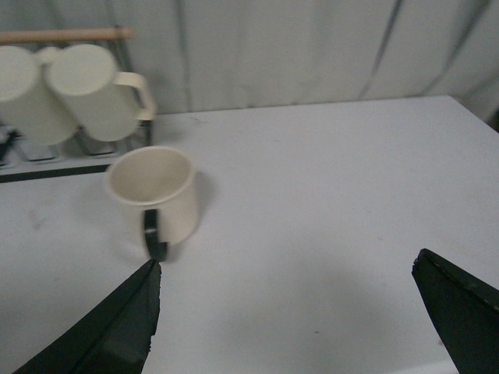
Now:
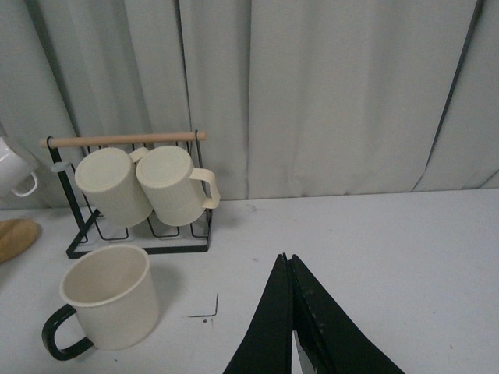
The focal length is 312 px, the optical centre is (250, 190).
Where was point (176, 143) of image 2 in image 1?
[95, 42]
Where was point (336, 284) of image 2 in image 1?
[280, 192]
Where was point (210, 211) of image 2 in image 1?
[149, 125]
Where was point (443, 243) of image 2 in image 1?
[382, 149]
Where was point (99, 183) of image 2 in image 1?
[0, 91]
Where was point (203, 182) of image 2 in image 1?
[134, 89]
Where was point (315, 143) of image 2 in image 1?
[259, 46]
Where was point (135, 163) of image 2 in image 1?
[45, 66]
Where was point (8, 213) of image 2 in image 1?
out of view
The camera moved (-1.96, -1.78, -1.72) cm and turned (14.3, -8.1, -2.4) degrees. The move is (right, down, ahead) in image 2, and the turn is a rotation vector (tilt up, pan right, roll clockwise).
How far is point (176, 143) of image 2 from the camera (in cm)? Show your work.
In image 1: (95, 42)
Lens distortion: small
With the camera's turn undone = (95, 42) rotated by (-14.3, 8.1, 2.4) degrees = (160, 130)
Disparity in x = 160 − 176 = -16 px
Pixels from centre = 160 − 250 = -90 px
Depth = (focal length × move right − pixels from centre × move ahead) / disparity = (312 × (-1.96) − (-90) × (-1.72)) / (-16) = (-611.52 − 154.8) / (-16) = -766.32 / (-16) = 47.9 cm
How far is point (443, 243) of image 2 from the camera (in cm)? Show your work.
In image 1: (382, 149)
Lens distortion: small
With the camera's turn undone = (382, 149) rotated by (-14.3, 8.1, 2.4) degrees = (438, 234)
Disparity in y = 234 − 243 = -9 px, too small to triangulate
Depth ≈ 50.1 cm
